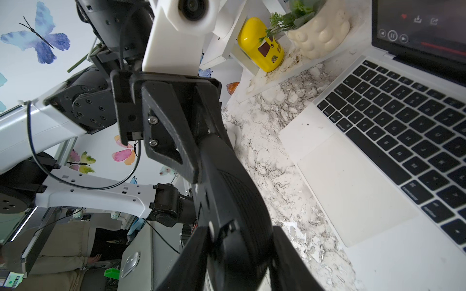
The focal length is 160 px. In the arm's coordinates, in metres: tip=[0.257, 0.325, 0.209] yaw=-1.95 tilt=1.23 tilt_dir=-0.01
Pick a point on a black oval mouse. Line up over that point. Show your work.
Black oval mouse: pixel (234, 191)
Going straight down, the gripper lands at: (347, 253)
Error right in the picture ≈ 0.021 m (as if seen from straight overhead; perspective puts the point's pixel left of the landing spot)
Error up in the picture ≈ 0.015 m
Picture right, in the arm's axes = (cos(yaw), sin(yaw)) = (cos(-1.95), sin(-1.95)) = (-0.370, -0.929)
Picture up, in the arm's axes = (-sin(yaw), cos(yaw)) = (0.929, -0.370)
Move = error right × picture right + error up × picture up = 0.021 × (-0.370, -0.929) + 0.015 × (0.929, -0.370) = (0.006, -0.025) m
Target = tip + move = (0.257, 0.325) + (0.006, -0.025) = (0.263, 0.300) m
Distance to move = √(0.006² + (-0.025)²) = 0.026 m
Lined up already (within 0.02 m)? 0.026 ≥ 0.02, so no
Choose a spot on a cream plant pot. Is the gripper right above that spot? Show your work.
Cream plant pot: pixel (318, 35)
Going straight down, the gripper lands at: (347, 253)
Error right in the picture ≈ 0.082 m (as if seen from straight overhead; perspective puts the point's pixel left of the landing spot)
Error up in the picture ≈ 0.313 m
Picture right, in the arm's axes = (cos(yaw), sin(yaw)) = (cos(-1.95), sin(-1.95)) = (-0.370, -0.929)
Picture up, in the arm's axes = (-sin(yaw), cos(yaw)) = (0.929, -0.370)
Move = error right × picture right + error up × picture up = 0.082 × (-0.370, -0.929) + 0.313 × (0.929, -0.370) = (0.260, -0.192) m
Target = tip + move = (0.257, 0.325) + (0.260, -0.192) = (0.517, 0.133) m
Distance to move = √(0.260² + (-0.192)²) = 0.323 m
Lined up (within 0.02 m)? 0.323 ≥ 0.02, so no
